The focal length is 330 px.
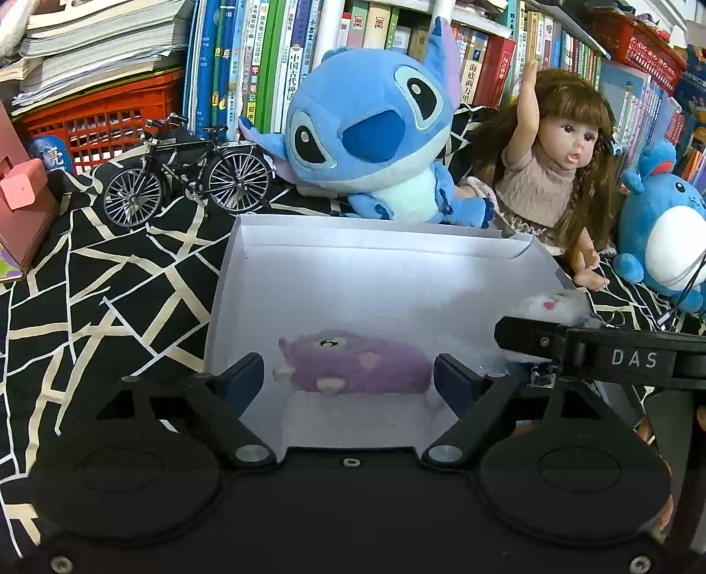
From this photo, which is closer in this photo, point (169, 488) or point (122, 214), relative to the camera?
point (169, 488)

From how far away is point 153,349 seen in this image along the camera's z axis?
18.9cm

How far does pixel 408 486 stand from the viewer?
4.9cm

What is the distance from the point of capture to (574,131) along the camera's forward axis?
0.256 m

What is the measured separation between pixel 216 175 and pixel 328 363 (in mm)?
240

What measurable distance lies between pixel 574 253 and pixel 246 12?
1.479ft

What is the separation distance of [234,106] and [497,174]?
1.001 ft

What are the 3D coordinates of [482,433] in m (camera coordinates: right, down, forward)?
(0.029, 0.034, 0.063)

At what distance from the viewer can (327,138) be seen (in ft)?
0.756

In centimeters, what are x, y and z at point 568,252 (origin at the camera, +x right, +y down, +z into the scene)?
(26.7, -3.3, 34.1)

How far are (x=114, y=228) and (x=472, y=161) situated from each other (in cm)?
41.3

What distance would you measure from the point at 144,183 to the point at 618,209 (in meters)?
0.654

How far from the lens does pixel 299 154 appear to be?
257 mm

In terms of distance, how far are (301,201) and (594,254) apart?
339mm

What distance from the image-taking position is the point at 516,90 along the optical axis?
0.326 meters

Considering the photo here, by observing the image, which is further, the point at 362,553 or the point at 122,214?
the point at 122,214

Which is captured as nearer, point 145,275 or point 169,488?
point 169,488

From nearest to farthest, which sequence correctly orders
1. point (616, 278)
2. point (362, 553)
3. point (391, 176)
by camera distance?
point (362, 553), point (391, 176), point (616, 278)

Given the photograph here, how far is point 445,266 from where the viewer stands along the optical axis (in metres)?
0.293

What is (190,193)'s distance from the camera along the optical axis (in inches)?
11.61

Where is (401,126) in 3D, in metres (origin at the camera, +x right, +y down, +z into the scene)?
(0.038, -0.114, 0.225)

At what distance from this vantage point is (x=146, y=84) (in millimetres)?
221

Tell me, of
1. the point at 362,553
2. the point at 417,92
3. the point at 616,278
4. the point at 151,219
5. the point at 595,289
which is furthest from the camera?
the point at 616,278
